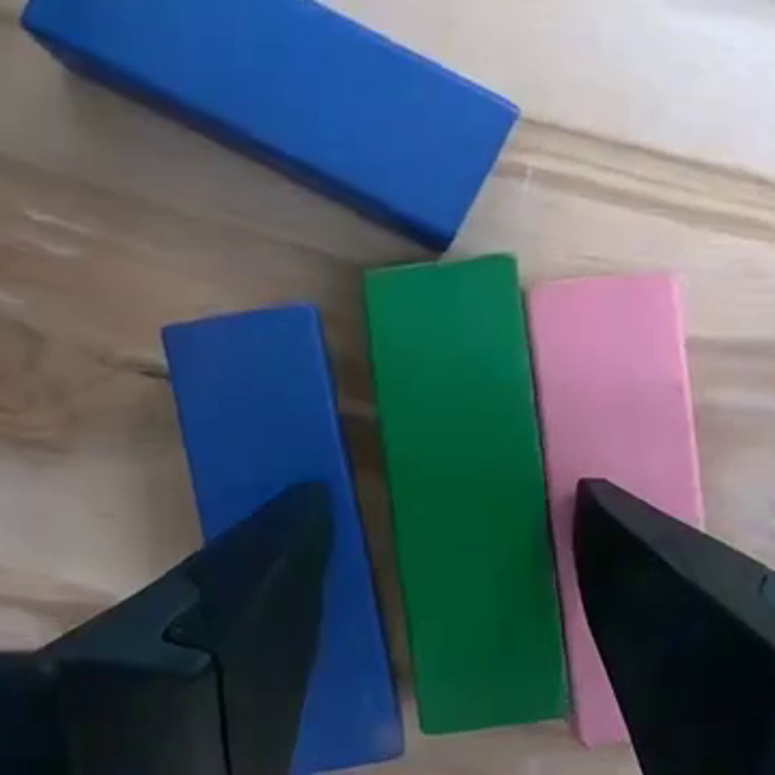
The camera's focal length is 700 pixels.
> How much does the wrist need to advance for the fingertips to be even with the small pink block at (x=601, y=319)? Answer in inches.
0.4 in
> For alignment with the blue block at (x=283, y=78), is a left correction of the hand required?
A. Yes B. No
A. Yes
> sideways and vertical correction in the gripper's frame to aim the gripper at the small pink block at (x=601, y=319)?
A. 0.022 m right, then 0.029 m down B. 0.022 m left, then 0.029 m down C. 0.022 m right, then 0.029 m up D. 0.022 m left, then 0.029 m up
C. 0.022 m right, then 0.029 m up
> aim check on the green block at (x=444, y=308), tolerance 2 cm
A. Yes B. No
B. No
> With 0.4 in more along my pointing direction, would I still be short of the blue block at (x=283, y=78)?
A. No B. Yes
B. Yes
